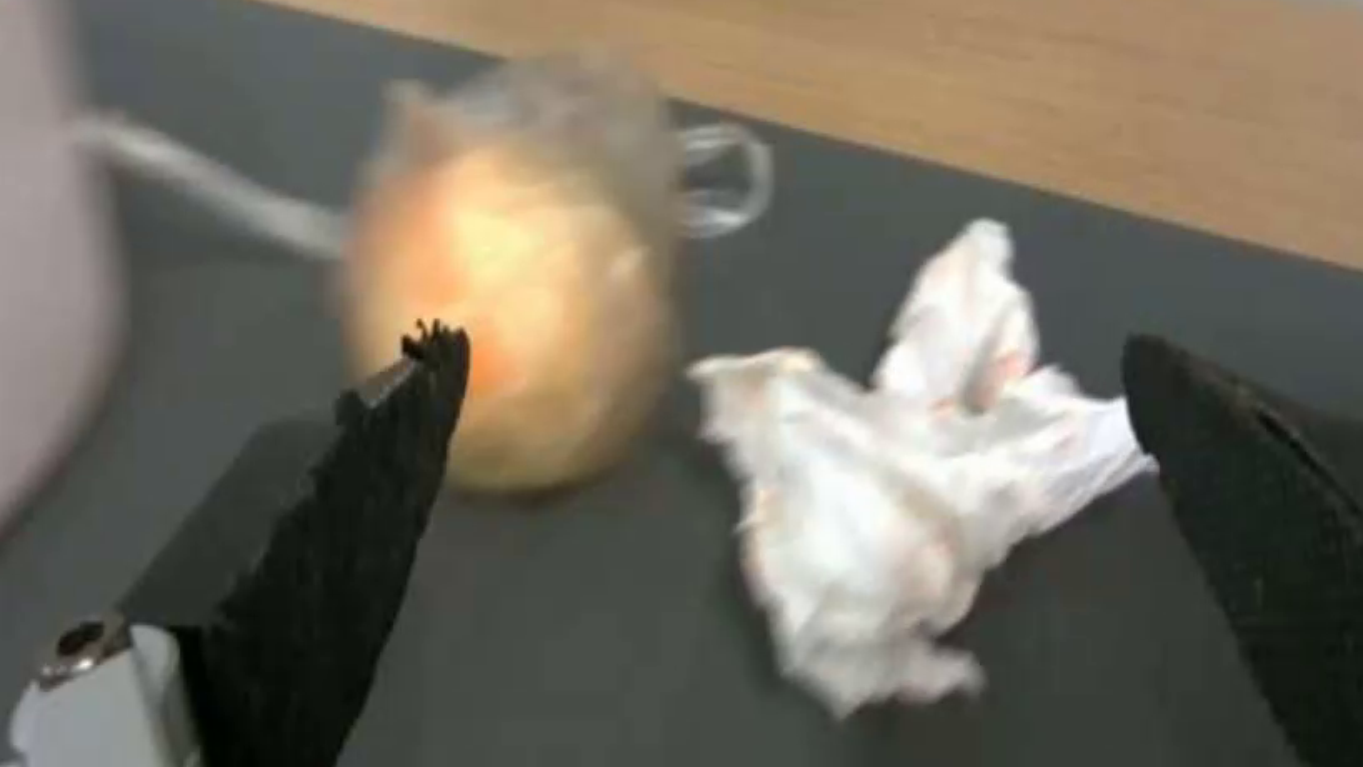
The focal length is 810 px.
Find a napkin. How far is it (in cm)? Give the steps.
Position in the image: (907, 494)
Opposite edges: (746, 573), (1090, 398)
Size in pixels = sqrt((1090 - 746)**2 + (573 - 398)**2) = 386 px
Actual size ~ 8.1 cm
Distance = focal length * actual size / size in pixels = 810 * 8.1 / 386 = 17.0 cm
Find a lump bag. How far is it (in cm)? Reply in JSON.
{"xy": [515, 277], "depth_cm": 18.2}
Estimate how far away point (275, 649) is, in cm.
7.5
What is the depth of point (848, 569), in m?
0.159
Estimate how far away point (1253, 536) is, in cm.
9.6
